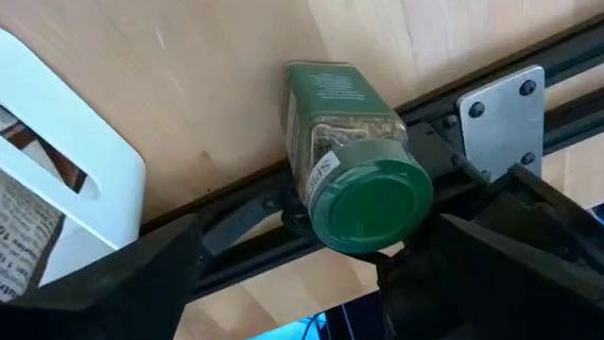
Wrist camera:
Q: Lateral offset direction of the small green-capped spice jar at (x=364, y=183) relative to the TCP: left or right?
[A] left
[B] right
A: B
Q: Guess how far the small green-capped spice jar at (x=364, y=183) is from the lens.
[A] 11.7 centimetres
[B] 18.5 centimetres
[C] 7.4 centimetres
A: A
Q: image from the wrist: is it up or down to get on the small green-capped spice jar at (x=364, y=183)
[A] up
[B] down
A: A
